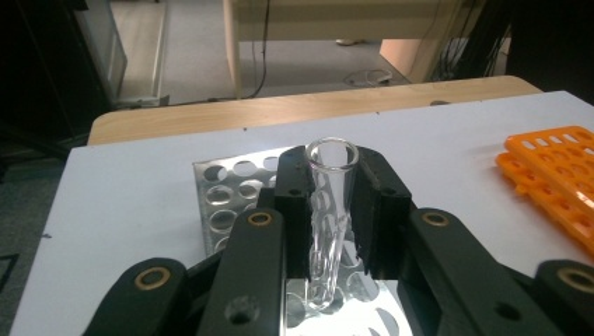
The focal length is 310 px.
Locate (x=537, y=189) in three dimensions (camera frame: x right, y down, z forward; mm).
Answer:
(265, 24, 332)

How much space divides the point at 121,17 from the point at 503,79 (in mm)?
2773

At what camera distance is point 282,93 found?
5.533ft

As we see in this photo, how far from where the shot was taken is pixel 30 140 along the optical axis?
1.116m

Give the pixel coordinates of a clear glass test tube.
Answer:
(329, 210)

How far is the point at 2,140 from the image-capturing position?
116.1cm

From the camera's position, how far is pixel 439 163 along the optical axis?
382 millimetres

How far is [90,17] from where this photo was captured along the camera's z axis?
124.8 cm

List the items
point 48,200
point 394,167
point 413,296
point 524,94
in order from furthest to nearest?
point 48,200, point 524,94, point 394,167, point 413,296

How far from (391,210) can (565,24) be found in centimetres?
141.3

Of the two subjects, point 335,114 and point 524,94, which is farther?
point 524,94

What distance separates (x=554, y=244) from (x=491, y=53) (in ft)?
4.373

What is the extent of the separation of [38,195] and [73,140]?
0.829 ft

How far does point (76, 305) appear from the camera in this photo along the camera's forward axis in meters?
0.229

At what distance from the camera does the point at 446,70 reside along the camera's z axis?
1.719m

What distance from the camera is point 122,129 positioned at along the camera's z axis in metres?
0.411

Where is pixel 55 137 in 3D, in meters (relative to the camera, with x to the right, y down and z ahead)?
(-0.964, -0.121, 1.204)

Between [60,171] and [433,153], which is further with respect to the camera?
[60,171]
